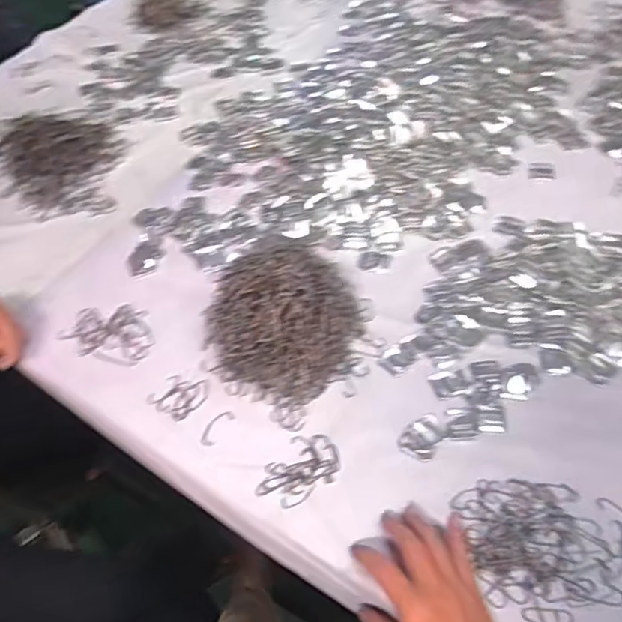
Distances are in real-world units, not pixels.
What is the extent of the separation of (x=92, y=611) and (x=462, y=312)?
74.8 cm

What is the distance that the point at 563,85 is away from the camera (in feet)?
2.967

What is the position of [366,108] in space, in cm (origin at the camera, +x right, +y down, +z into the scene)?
(7.5, -26.5, 79.3)

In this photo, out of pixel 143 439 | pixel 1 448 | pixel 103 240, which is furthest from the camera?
pixel 1 448

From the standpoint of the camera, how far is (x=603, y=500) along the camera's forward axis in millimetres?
488

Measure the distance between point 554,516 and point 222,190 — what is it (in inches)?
22.04

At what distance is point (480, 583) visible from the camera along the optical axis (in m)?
0.458

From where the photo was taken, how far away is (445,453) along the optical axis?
52.7 centimetres

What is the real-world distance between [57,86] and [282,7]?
0.413m

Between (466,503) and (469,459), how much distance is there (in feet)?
0.150

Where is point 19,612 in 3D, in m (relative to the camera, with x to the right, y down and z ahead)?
(-0.431, 0.450, 0.797)

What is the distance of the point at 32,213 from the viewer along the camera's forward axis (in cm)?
76.9

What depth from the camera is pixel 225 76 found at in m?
0.957

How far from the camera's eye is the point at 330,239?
0.712m

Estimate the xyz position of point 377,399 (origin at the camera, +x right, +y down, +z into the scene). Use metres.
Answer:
(0.068, 0.094, 0.570)

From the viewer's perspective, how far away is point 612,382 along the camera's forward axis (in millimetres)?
571

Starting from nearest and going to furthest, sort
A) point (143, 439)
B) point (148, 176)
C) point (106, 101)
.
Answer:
1. point (143, 439)
2. point (148, 176)
3. point (106, 101)

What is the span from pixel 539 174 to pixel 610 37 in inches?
14.87

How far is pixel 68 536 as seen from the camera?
1134 mm

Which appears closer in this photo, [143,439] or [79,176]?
[143,439]

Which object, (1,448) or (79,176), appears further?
(1,448)

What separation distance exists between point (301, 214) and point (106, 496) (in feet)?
2.713

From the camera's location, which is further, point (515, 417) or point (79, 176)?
point (79, 176)
